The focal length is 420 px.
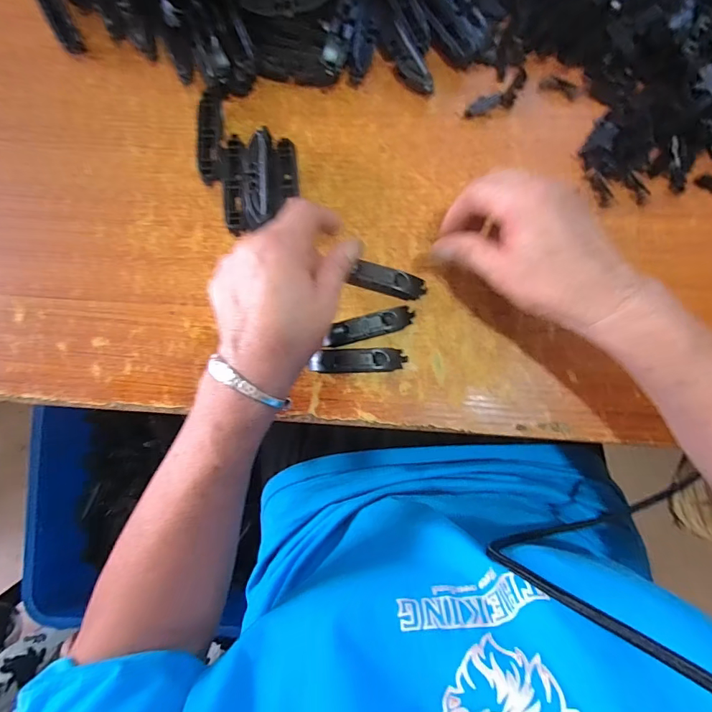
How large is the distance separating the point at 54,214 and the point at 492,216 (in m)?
0.363

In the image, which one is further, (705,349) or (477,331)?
(477,331)

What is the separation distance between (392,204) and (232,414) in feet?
0.719

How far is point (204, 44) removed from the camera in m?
0.333

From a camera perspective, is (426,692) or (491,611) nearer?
(426,692)

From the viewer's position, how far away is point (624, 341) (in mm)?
246

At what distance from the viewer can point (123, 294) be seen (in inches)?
14.12

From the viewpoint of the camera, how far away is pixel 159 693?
0.215 metres

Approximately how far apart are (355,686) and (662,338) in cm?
24.7

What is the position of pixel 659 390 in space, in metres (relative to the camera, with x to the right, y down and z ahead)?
(0.179, 0.021, 0.250)

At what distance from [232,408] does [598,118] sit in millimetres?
369

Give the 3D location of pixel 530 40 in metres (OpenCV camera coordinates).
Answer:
(0.145, -0.263, 0.352)

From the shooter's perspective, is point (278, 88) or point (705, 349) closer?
point (705, 349)

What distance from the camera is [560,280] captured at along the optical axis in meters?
0.249

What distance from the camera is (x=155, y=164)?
368mm

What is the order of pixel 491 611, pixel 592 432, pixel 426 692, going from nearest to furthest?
pixel 426 692, pixel 491 611, pixel 592 432

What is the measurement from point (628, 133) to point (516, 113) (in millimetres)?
88

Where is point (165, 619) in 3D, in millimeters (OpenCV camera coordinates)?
(-112, 155, 249)

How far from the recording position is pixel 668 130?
330 mm

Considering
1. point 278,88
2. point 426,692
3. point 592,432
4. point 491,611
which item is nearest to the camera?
point 426,692

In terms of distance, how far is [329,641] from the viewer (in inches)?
8.79

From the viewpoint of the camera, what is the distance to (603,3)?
330 millimetres

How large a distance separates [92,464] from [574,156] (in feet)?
2.606
